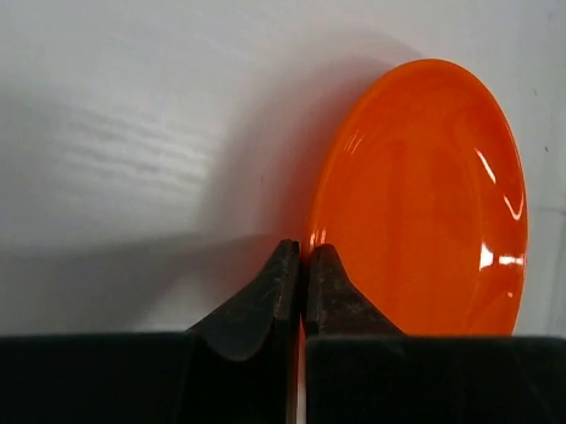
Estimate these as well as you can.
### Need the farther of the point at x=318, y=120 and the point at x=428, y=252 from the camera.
The point at x=428, y=252

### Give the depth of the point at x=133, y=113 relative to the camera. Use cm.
13.0 centimetres

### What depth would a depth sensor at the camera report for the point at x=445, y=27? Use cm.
20.7 centimetres

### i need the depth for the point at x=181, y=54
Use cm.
13.5 centimetres

